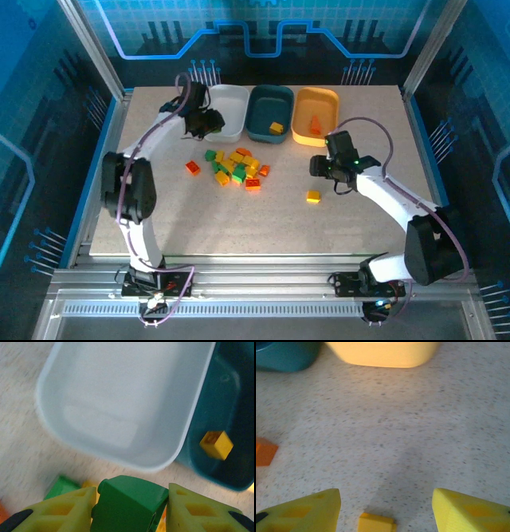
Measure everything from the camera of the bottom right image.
**Question:** How far forward, along the gripper's axis, is the yellow brick at (376, 523) from the tips of the jaws? Tell me briefly.
**Answer:** I'd say 4.3 cm.

**Question:** Relative to the gripper's current aim, how far over and up or down is the yellow brick at (376, 523)? Tell me briefly.
**Answer:** Move 0.9 cm to the left and 8.8 cm down.

